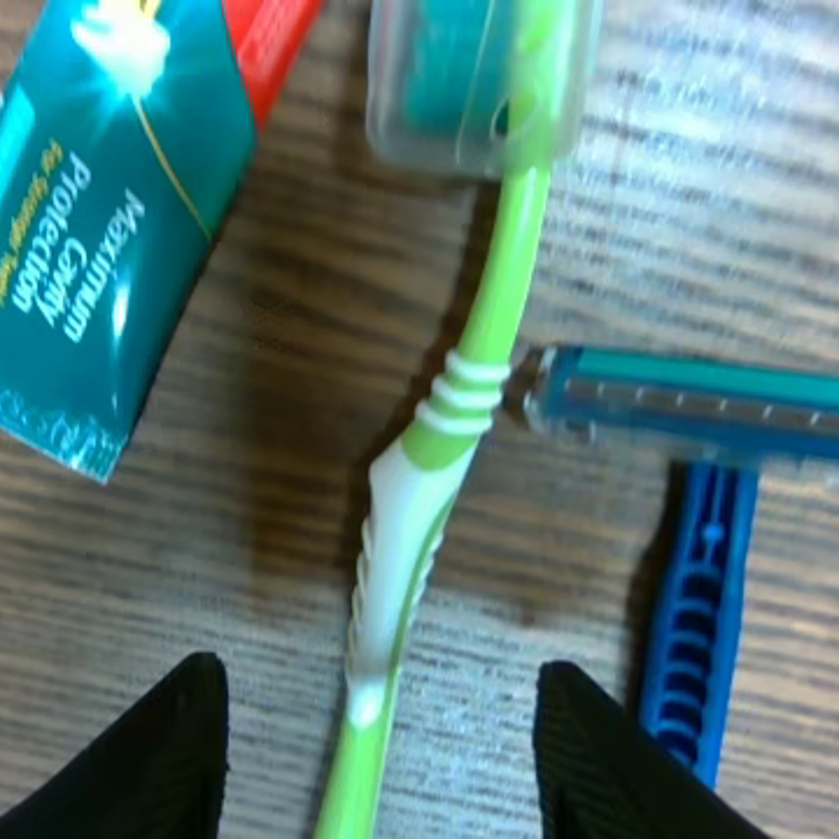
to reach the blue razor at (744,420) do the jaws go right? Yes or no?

yes

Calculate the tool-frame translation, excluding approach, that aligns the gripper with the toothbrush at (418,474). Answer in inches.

0.2 to the right; 1.0 up

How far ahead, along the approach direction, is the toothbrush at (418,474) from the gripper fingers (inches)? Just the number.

0.4

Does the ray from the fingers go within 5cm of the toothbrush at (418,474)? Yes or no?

yes

